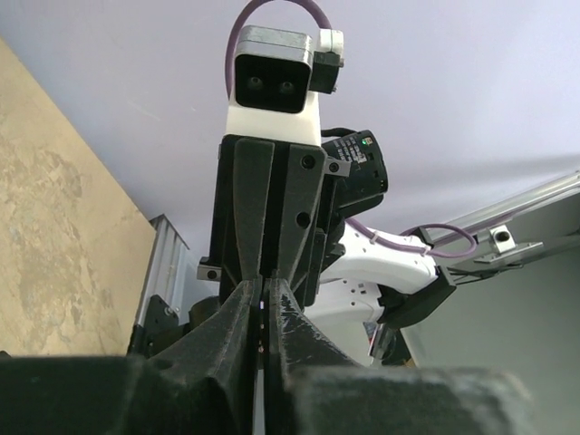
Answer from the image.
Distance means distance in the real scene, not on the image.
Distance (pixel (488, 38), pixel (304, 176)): 58.5 cm
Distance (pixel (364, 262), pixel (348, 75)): 35.3 cm
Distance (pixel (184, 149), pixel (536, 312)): 283.6 cm
